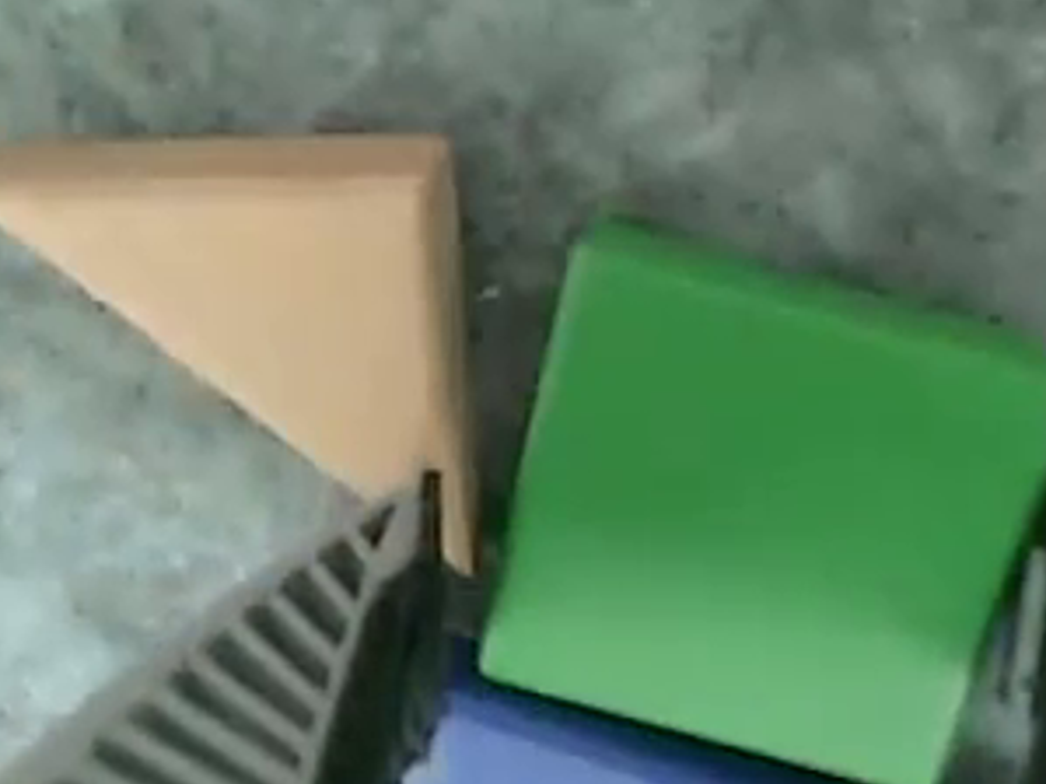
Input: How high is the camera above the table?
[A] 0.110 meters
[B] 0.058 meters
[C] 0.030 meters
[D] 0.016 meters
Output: [A]
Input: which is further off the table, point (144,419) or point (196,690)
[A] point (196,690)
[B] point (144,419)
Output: [A]
